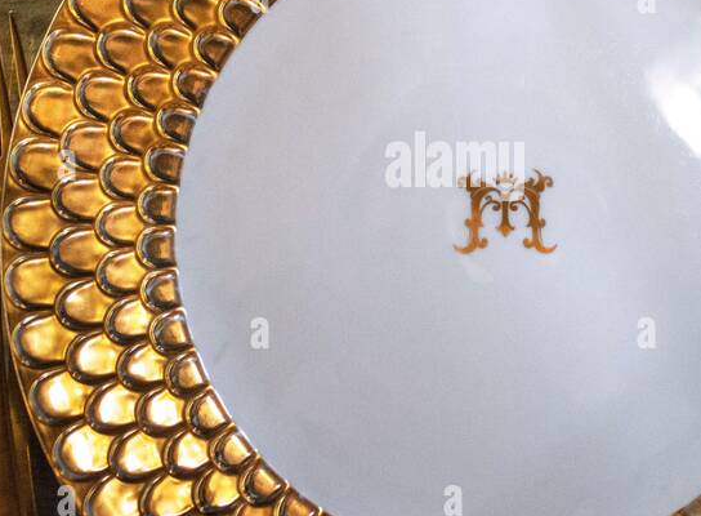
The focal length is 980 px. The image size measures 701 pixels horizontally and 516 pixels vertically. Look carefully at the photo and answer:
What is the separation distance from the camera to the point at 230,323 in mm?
396

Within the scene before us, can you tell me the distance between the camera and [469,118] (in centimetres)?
40

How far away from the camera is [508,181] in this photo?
394 millimetres

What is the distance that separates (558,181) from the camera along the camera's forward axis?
15.4 inches

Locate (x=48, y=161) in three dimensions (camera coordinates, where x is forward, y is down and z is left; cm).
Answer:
(40, -4, 12)

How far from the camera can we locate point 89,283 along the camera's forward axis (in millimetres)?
399

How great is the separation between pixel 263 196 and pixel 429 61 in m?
0.09

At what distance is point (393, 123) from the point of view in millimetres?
400

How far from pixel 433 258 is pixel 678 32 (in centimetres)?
14

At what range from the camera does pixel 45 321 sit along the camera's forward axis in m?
0.40

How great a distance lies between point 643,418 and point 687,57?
147 mm

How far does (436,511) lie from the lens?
382 millimetres

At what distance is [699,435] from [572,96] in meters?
0.14

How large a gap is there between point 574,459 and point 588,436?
11 millimetres

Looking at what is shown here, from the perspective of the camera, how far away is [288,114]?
1.31 feet

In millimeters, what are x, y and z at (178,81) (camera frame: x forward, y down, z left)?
(402, -71, 68)

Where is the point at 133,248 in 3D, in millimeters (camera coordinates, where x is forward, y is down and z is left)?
(400, -4, 84)

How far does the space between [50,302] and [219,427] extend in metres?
0.08
